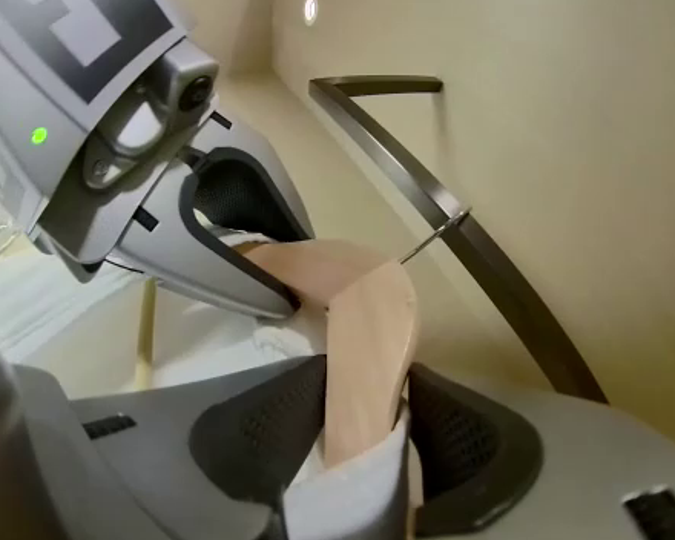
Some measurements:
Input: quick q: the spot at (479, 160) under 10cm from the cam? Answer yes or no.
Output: no
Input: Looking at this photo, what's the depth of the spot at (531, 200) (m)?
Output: 0.229
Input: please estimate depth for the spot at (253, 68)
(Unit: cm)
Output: 71.6
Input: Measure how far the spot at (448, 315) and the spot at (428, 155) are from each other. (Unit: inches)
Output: 11.1
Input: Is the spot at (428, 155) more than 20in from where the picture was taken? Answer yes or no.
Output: no
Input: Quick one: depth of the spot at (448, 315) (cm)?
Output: 37.1
